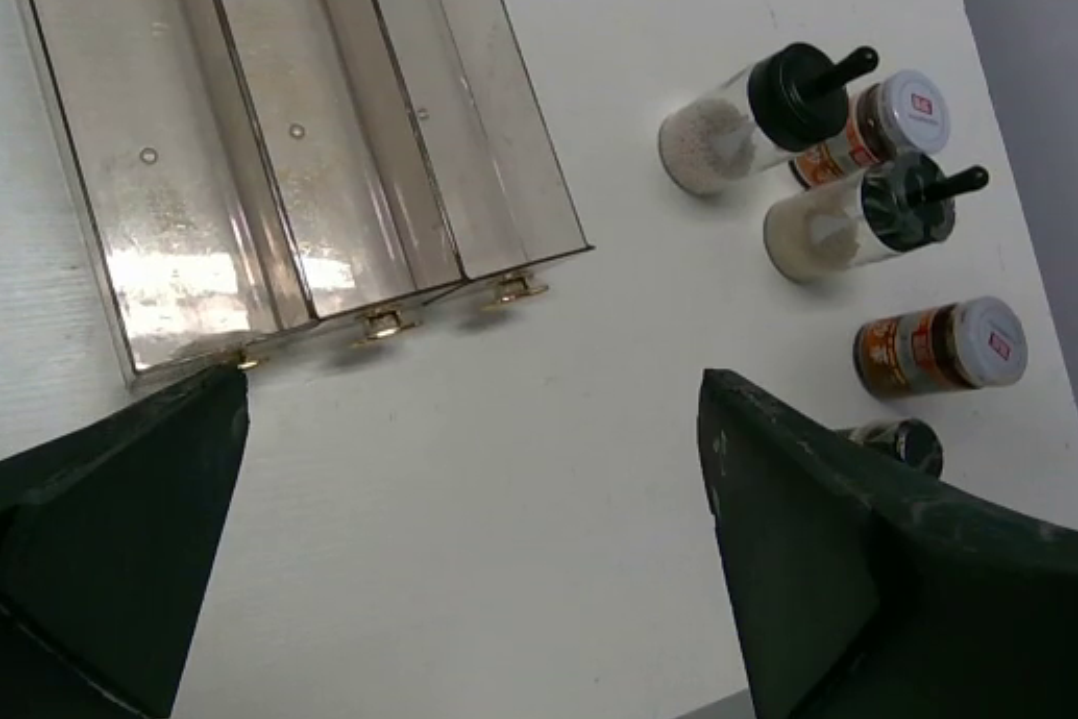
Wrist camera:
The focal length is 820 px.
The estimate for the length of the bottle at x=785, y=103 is 15.2 centimeters.
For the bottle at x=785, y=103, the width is 5.8 centimeters.
